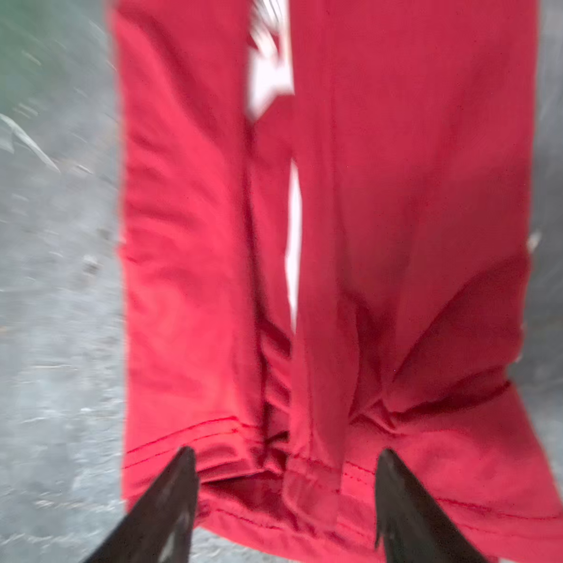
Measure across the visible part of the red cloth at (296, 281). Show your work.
Actual size: about 20.6 cm
Opposite edges: (126, 285), (527, 277)
Size in the image = sqrt((527 - 126)^2 + (285 - 277)^2) = 401 px
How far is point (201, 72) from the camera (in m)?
0.178
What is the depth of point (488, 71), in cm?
13.6
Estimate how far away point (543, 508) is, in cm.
12.3
